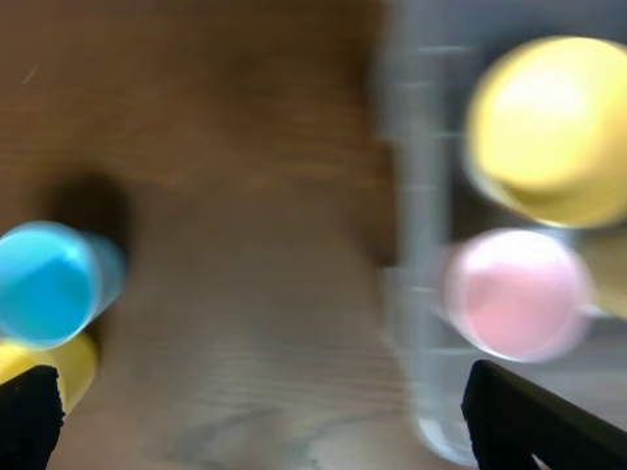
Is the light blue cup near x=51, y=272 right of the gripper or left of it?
Left, judging by the image.
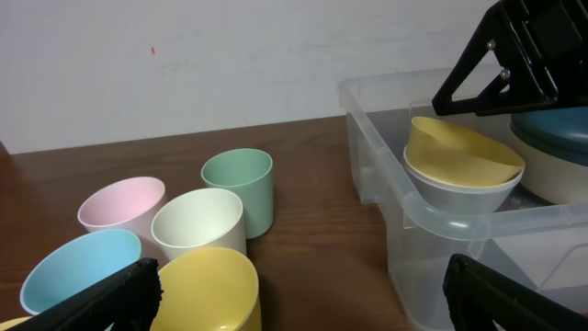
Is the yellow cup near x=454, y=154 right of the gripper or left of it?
Right, judging by the image.
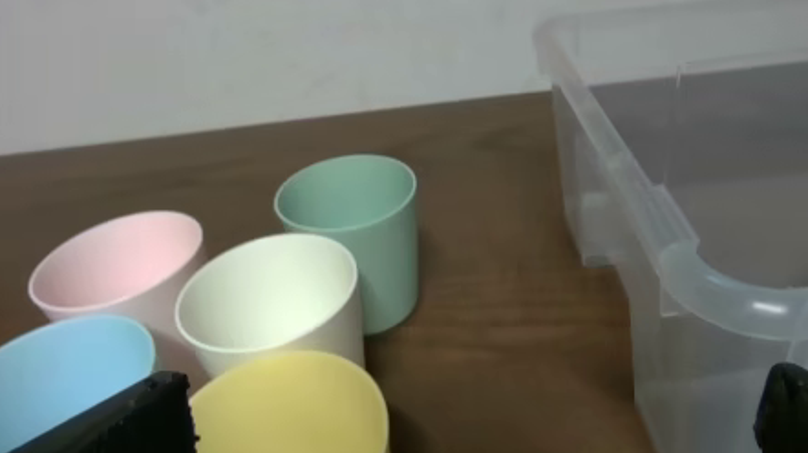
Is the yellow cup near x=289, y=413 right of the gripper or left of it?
Left, judging by the image.
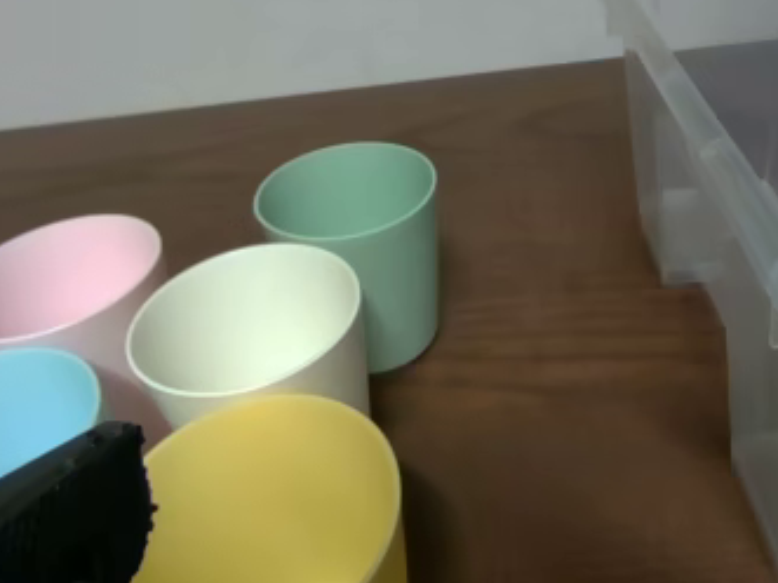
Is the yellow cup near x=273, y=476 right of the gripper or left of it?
Left, judging by the image.
